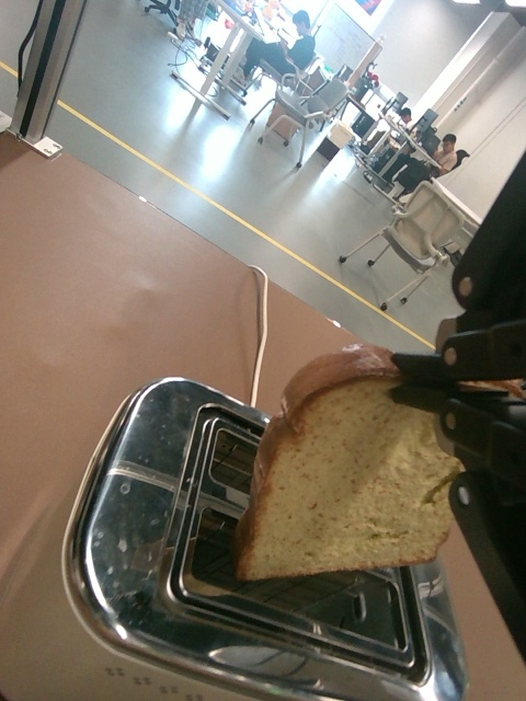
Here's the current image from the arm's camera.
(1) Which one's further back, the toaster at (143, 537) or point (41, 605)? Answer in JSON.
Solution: {"value": "point (41, 605)"}
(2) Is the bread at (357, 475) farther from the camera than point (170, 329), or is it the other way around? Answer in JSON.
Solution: {"value": "point (170, 329)"}
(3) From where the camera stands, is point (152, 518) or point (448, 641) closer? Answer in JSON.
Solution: {"value": "point (152, 518)"}
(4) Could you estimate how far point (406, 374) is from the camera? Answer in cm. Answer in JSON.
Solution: {"value_cm": 14.8}
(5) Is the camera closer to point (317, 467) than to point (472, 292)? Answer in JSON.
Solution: {"value": false}
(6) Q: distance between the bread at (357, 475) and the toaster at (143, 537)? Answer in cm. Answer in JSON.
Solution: {"value_cm": 10.0}
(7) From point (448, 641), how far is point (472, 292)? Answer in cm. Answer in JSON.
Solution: {"value_cm": 24.8}
